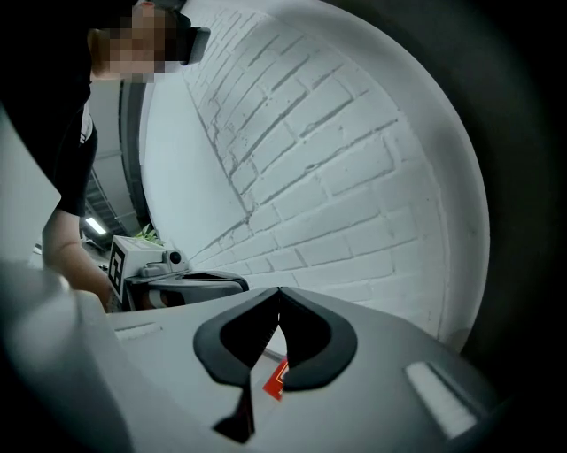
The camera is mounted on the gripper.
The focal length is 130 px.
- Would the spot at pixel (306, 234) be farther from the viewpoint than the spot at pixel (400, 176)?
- yep
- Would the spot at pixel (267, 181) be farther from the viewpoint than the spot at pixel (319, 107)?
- yep
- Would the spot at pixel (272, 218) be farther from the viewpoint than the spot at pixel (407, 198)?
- yep
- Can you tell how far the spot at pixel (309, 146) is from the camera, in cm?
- approximately 21.6 centimeters
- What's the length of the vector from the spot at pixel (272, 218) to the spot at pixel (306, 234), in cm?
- approximately 9.1 centimeters
